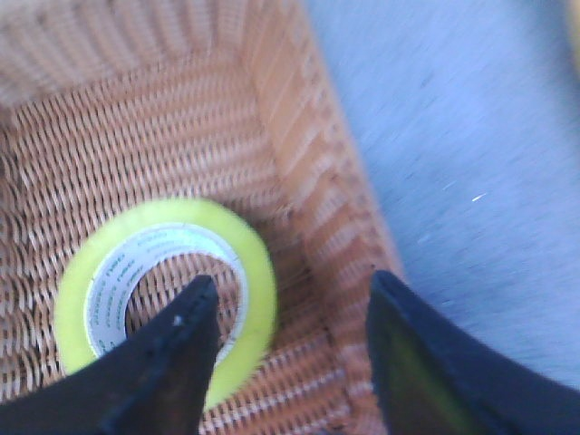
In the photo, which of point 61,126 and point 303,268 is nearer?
point 303,268

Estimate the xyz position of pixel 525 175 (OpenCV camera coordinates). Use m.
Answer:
(0.156, -0.016, 0.299)

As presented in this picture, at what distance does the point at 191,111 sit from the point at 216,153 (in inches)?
1.38

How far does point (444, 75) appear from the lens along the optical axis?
324mm

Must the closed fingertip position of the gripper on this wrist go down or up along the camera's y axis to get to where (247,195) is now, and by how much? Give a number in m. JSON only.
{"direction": "up", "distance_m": 0.036}

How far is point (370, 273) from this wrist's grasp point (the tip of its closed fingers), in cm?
11.1

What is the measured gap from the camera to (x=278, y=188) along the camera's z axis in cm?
28.2

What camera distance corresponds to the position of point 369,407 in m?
0.234

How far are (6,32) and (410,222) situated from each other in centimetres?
26.9

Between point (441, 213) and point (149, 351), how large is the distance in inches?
10.01

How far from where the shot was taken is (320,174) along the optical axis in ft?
0.818

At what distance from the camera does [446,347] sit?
0.077m

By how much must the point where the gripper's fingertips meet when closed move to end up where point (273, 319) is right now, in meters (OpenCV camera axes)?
(-0.008, 0.025, 0.100)

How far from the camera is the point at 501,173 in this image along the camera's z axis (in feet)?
0.984

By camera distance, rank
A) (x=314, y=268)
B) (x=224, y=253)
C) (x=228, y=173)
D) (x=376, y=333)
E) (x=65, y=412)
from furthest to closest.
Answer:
(x=228, y=173) → (x=314, y=268) → (x=224, y=253) → (x=376, y=333) → (x=65, y=412)

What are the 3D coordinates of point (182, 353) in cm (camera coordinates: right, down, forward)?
(-1.9, 2.8, 8.0)

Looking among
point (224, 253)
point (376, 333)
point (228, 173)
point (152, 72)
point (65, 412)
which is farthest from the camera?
point (152, 72)

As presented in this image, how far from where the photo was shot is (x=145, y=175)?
0.287 meters

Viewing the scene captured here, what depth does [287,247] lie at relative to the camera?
272 millimetres

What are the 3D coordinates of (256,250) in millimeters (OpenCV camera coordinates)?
(-17, 26, 223)

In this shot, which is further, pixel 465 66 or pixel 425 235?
pixel 465 66

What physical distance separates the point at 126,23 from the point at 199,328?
9.80 inches

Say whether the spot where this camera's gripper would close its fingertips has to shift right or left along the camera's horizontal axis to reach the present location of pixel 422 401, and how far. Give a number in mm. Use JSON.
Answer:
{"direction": "right", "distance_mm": 23}

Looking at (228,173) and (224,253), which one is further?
(228,173)

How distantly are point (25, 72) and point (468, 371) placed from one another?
310 mm

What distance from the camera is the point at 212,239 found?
8.93 inches

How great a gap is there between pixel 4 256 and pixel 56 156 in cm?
6.9
